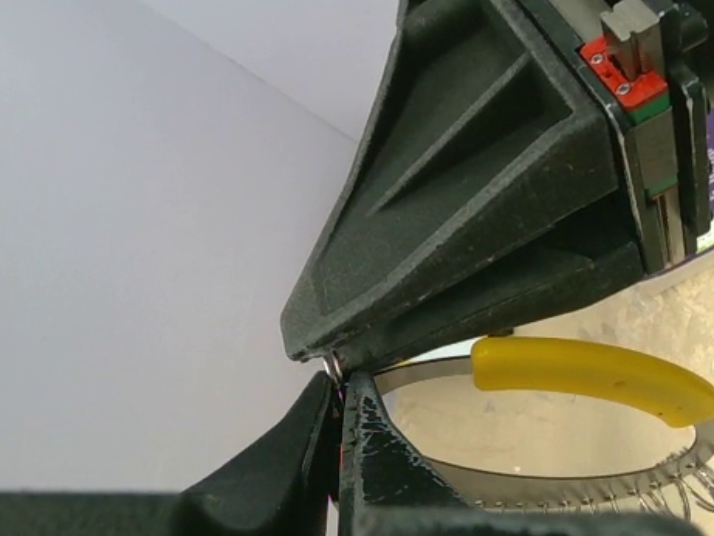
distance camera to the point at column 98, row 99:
70cm.
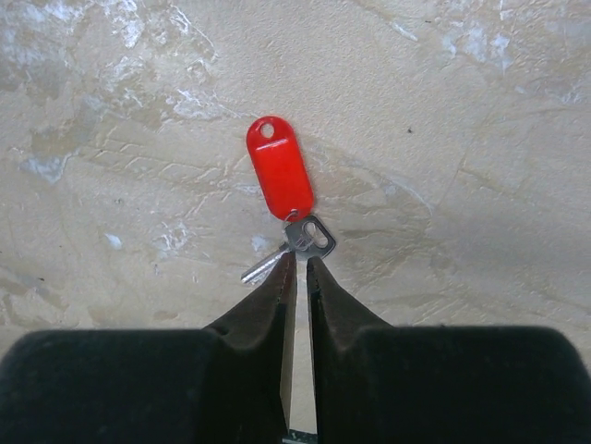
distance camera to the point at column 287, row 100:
16cm.
